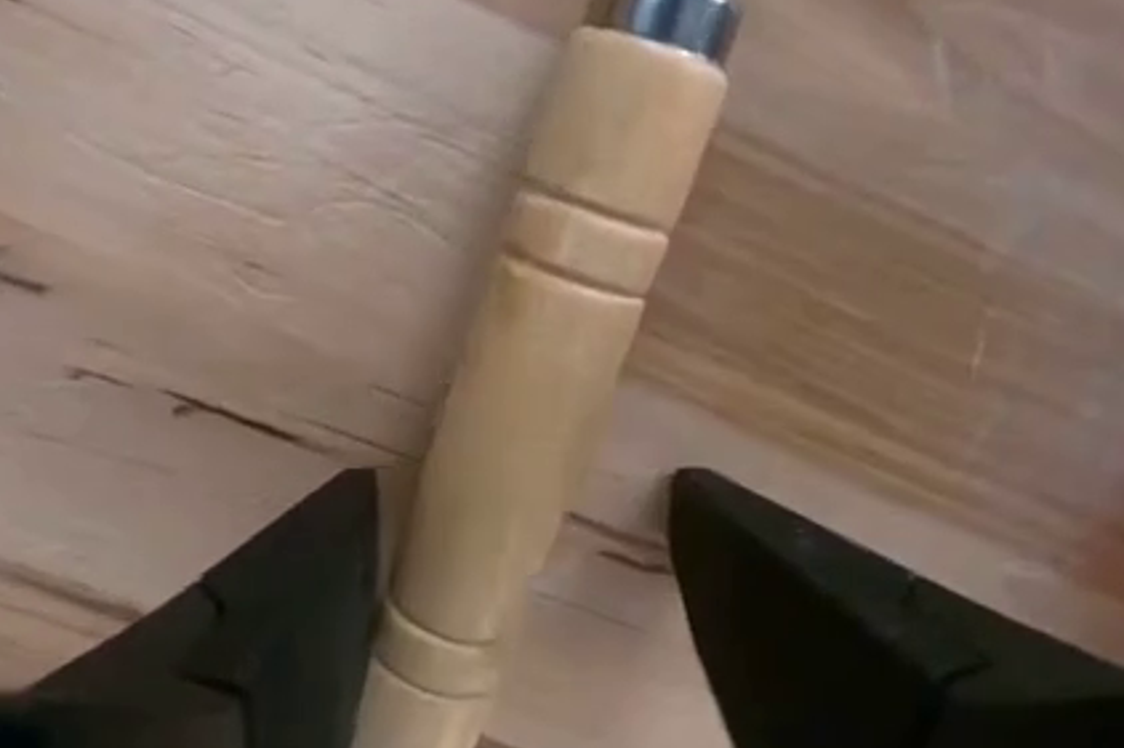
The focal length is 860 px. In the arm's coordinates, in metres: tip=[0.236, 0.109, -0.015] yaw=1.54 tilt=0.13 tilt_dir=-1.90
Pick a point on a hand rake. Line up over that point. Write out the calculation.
Hand rake: at (563, 352)
Where the gripper would land: (540, 495)
Offset right in the picture ≈ 0.002 m
Offset up in the picture ≈ 0.023 m
Picture right, in the arm's axes = (cos(yaw), sin(yaw)) = (cos(1.54), sin(1.54)) = (0.031, 1.000)
Picture up, in the arm's axes = (-sin(yaw), cos(yaw)) = (-1.000, 0.031)
Move = offset right × picture right + offset up × picture up = 0.002 × (0.031, 1.000) + 0.023 × (-1.000, 0.031) = (-0.023, 0.003) m
Goal = tip + move = (0.236, 0.109) + (-0.023, 0.003) = (0.213, 0.112) m
Length of the move = √((-0.023)² + 0.003²) = 0.023 m
Lined up already (within 0.02 m)? 0.023 ≥ 0.02, so no
